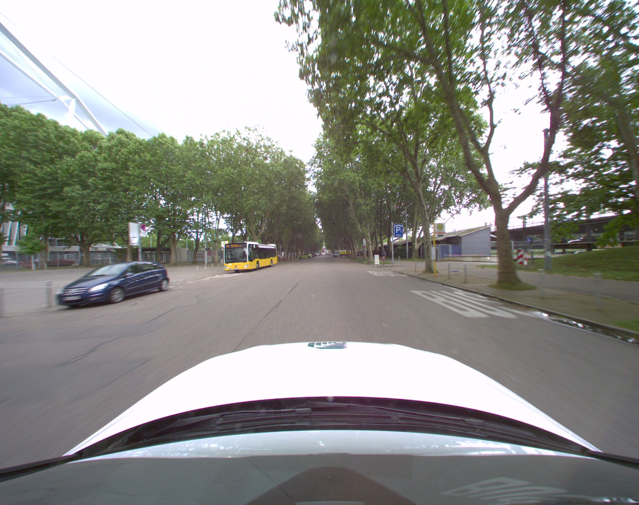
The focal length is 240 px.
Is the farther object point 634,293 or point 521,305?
point 634,293

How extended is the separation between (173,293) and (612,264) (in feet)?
76.4

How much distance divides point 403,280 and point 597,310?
302 inches

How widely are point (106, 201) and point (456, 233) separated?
171ft

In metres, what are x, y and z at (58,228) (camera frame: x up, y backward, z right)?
(3.57, -39.19, -43.48)

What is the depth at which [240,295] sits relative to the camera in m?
9.11

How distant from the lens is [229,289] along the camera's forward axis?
429 inches

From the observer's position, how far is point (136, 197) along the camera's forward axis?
32950 millimetres

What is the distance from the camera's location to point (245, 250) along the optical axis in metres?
23.3

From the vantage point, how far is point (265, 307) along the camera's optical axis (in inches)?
269

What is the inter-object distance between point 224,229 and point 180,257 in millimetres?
15205

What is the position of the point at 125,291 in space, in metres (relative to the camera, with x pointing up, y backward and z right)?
(-1.61, -9.61, -8.00)

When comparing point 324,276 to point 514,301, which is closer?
point 514,301

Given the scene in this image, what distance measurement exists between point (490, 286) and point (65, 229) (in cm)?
5991

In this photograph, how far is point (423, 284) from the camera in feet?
38.5

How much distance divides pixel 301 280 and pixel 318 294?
193 inches

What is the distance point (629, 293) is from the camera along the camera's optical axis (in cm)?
793

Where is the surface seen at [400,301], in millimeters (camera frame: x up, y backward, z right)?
(-1530, -7415, 2372)

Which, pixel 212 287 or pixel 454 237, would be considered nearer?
pixel 212 287

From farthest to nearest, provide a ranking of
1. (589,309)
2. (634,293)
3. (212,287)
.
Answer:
(212,287), (634,293), (589,309)

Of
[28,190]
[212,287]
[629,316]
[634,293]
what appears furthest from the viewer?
[28,190]

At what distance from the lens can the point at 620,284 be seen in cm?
948

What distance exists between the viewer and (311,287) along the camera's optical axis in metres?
10.4
